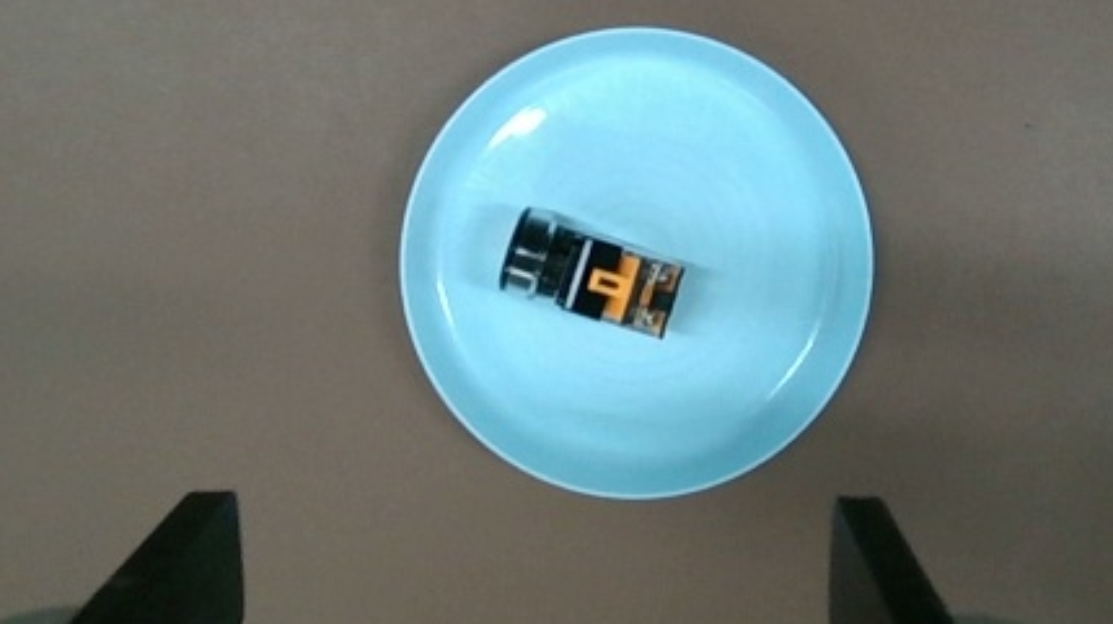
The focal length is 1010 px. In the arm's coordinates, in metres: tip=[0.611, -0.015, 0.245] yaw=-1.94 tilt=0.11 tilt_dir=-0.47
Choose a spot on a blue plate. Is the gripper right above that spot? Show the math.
Blue plate: at (661, 141)
Where the gripper would land: (569, 334)
Offset right in the picture: about 0.039 m
Offset up in the picture: about 0.078 m
Picture right, in the arm's axes = (cos(yaw), sin(yaw)) = (cos(-1.94), sin(-1.94)) = (-0.361, -0.933)
Picture up, in the arm's axes = (-sin(yaw), cos(yaw)) = (0.933, -0.361)
Move = offset right * picture right + offset up * picture up = 0.039 * (-0.361, -0.933) + 0.078 * (0.933, -0.361) = (0.059, -0.065) m
Target = tip + move = (0.611, -0.015) + (0.059, -0.065) = (0.670, -0.080) m
Distance to move = sqrt(0.059^2 + (-0.065)^2) = 0.088 m
Lined up (within 0.02 m)? 0.088 >= 0.02, so no
